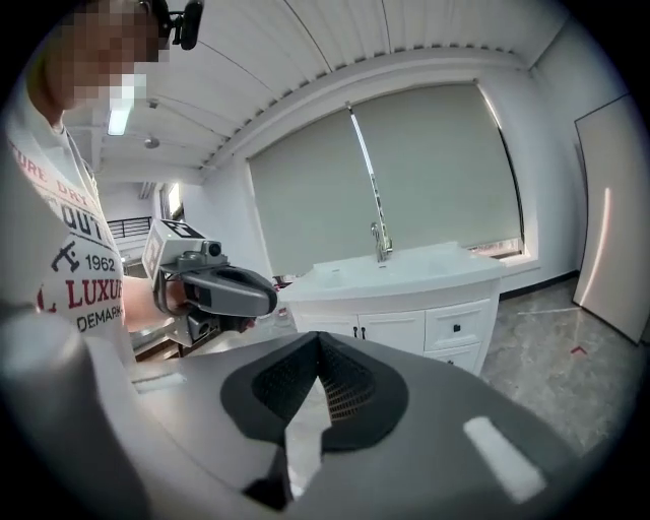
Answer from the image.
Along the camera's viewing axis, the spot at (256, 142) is 6.3 feet out.
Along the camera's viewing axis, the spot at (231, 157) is 6.9 feet out.
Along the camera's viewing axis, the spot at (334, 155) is 5.6 feet out.
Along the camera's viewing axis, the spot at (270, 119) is 5.2 feet out.
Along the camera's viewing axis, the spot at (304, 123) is 5.4 feet out.
